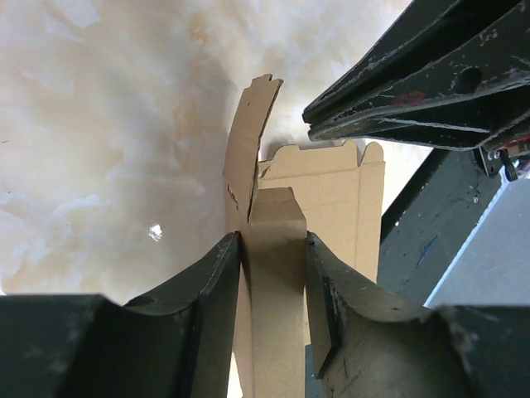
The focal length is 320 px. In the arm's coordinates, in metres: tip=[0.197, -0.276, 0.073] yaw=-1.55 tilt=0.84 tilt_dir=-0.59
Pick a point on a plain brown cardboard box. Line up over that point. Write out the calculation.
Plain brown cardboard box: at (337, 191)
Going straight down, the gripper lands at: (234, 221)
Gap right in the image: about 0.092 m
Gap up in the image: about 0.005 m
Image right, in the arm's axes = (cos(yaw), sin(yaw)) = (cos(-1.55), sin(-1.55)) = (0.021, -1.000)
Image up, in the arm's axes = (-sin(yaw), cos(yaw)) = (1.000, 0.021)
Move = gap right * image right + gap up * image up = 0.092 * (0.021, -1.000) + 0.005 * (1.000, 0.021) = (0.007, -0.092) m
New position = tip + move = (0.197, -0.276) + (0.007, -0.092) = (0.204, -0.368) m
Length of the move = sqrt(0.007^2 + (-0.092)^2) = 0.092 m
Already lined up (within 0.02 m)? 0.092 >= 0.02, so no
